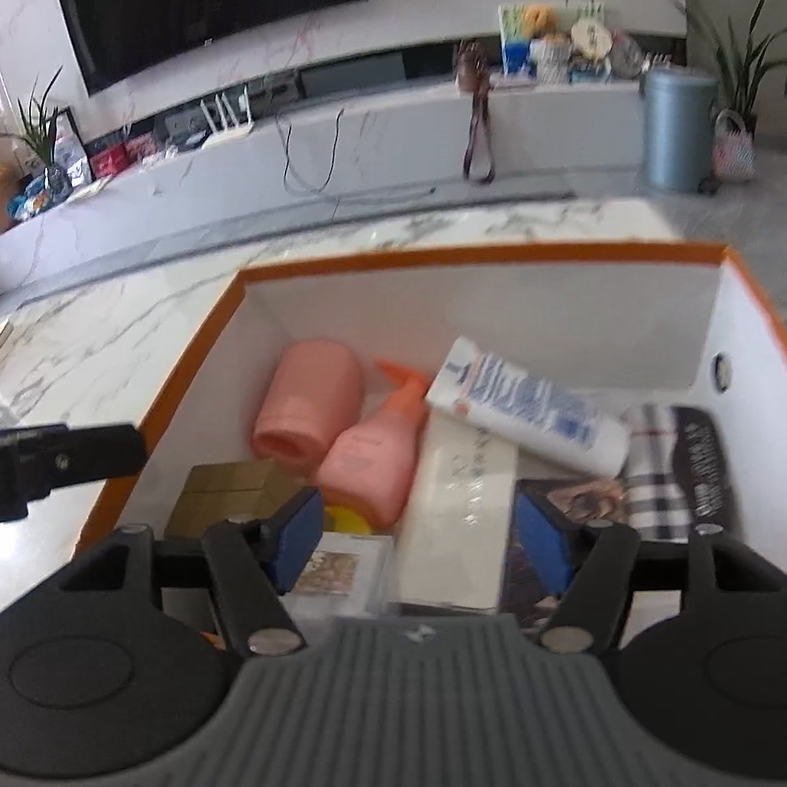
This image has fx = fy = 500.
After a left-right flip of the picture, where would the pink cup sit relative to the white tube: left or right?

Right

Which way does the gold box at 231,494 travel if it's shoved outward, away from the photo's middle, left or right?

Left

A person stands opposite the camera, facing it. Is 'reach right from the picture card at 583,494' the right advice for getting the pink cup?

Yes

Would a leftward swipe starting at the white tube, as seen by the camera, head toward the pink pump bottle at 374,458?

Yes

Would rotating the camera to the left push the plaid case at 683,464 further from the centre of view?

Yes

